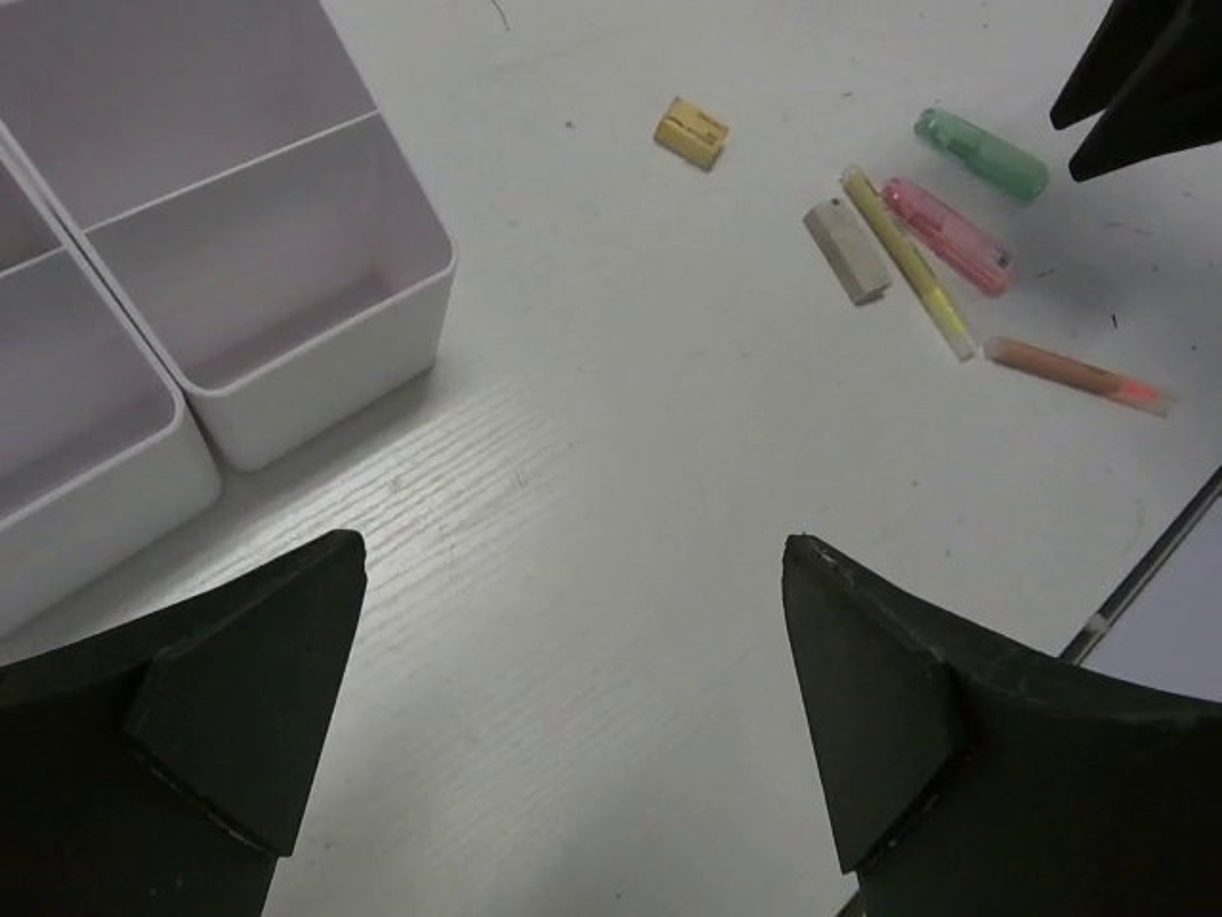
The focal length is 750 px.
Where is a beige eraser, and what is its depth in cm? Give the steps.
Position in the image: (833, 228)
Edge pixels: (819, 204), (876, 297)
Size in pixels = √((876 - 819)² + (297 - 204)²) = 109 px
Physical size ≈ 5.7 cm
Distance from the camera = focal length × physical size / size in pixels = 750 × 5.7 / 109 = 39.2 cm
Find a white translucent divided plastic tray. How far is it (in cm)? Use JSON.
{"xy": [210, 144], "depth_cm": 26.0}
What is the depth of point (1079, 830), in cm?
5.9
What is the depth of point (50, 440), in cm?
24.6
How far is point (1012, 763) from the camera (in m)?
0.066
